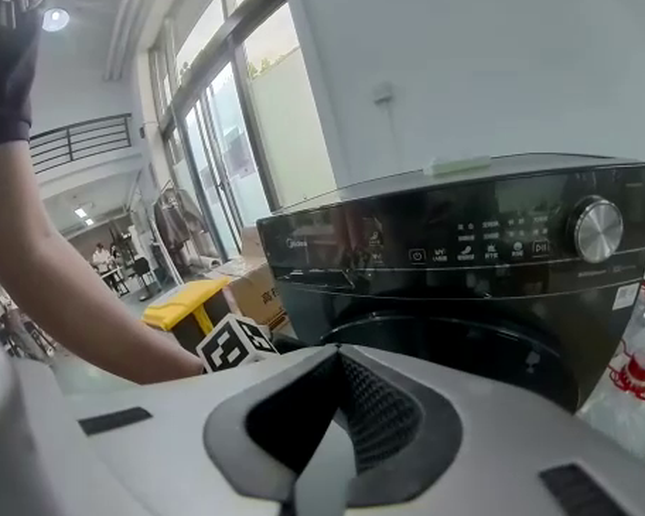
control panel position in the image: (x=494, y=238)
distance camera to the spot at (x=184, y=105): 7.6 feet
